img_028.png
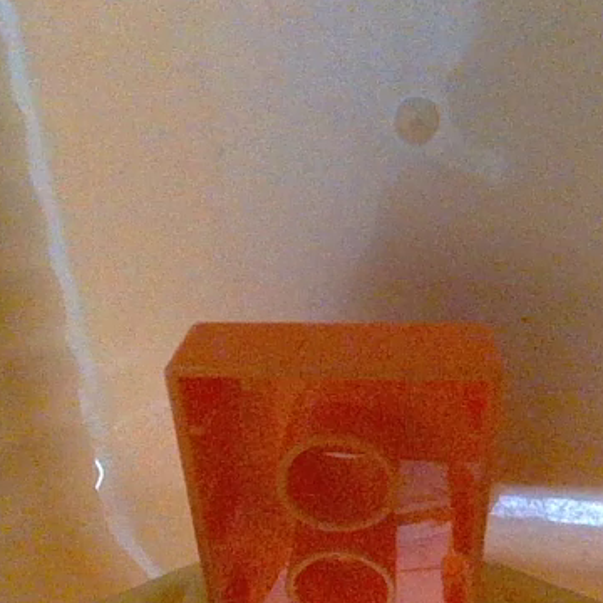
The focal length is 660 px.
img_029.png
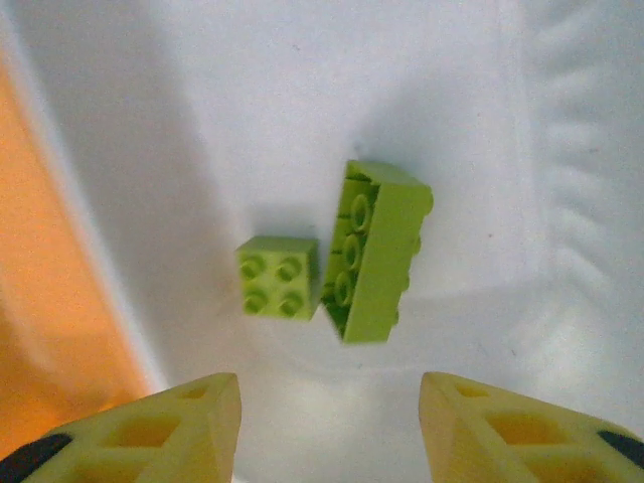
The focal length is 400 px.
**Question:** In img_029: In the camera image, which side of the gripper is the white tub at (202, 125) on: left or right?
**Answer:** left

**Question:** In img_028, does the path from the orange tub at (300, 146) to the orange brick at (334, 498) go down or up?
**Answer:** down

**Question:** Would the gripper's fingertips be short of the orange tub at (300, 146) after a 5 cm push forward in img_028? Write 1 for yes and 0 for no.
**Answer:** 0

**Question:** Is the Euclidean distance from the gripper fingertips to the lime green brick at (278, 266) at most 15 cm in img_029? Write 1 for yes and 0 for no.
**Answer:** 1

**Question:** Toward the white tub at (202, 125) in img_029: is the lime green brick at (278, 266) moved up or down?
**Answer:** up

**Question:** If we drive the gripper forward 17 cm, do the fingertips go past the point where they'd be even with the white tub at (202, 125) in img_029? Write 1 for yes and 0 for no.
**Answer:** 1

